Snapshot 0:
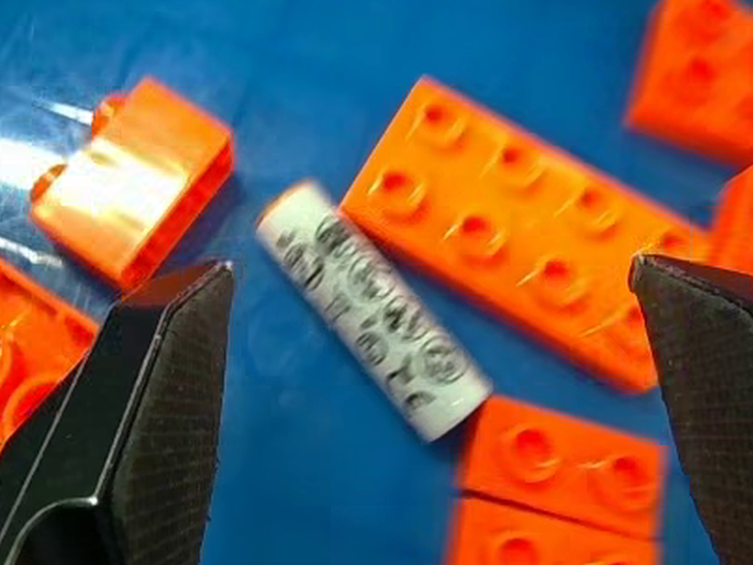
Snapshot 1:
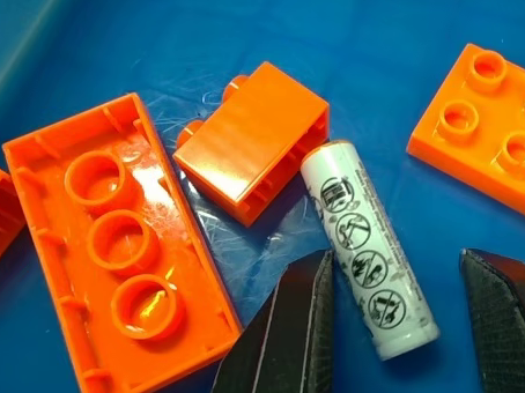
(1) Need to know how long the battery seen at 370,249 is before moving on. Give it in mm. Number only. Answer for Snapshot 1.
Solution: 47
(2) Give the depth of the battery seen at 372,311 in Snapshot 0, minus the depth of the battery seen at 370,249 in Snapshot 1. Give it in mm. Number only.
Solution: 27
